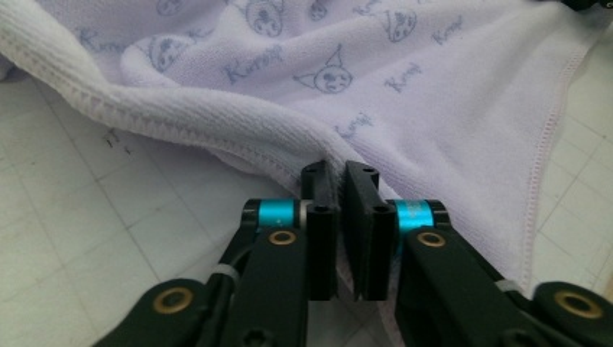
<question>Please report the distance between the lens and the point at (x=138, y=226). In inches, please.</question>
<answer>4.2 inches, roughly.</answer>
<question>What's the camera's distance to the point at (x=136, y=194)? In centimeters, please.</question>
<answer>11.2 centimeters.</answer>
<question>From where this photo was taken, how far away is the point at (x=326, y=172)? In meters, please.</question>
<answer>Close to 0.093 meters.</answer>
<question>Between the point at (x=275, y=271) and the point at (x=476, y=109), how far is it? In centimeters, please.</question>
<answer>It's about 14.3 centimeters.</answer>
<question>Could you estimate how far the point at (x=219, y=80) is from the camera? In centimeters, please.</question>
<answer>Depth: 13.0 centimeters.</answer>
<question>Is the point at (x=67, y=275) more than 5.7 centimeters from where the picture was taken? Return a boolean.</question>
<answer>true</answer>
